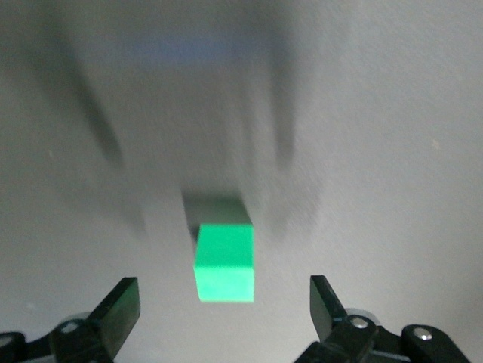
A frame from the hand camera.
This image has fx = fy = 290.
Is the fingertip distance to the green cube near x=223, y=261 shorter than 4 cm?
yep
